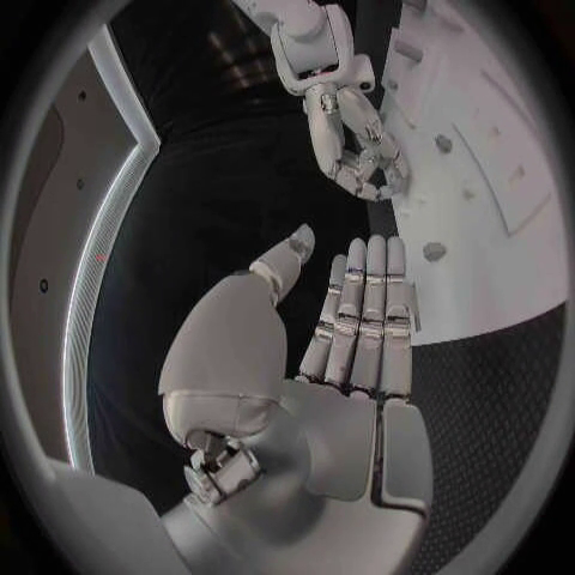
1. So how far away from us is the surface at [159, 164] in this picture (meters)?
Looks like 1.075 m.
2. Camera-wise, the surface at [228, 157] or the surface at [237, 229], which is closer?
Pretty sure it's the surface at [237, 229].
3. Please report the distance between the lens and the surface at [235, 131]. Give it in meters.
Maybe 1.044 m.
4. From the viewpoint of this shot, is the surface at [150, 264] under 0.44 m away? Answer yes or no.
no
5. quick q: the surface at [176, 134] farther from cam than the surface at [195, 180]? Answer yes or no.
yes
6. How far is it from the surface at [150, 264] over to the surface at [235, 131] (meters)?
Straight line: 1.004 m.
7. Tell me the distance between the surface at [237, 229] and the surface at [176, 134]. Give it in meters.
Approximately 1.370 m.
